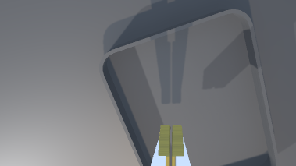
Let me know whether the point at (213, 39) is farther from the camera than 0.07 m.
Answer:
yes
